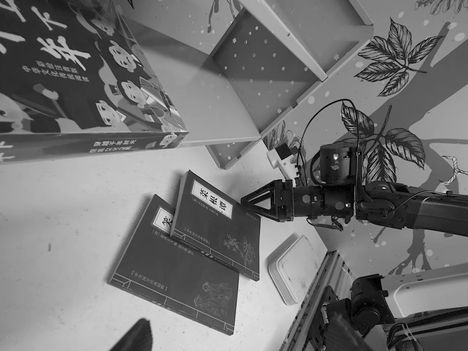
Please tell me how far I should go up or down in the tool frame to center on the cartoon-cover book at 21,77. Up 3.4 in
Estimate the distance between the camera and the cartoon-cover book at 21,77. 5.5 in
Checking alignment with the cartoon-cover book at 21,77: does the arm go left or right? Left
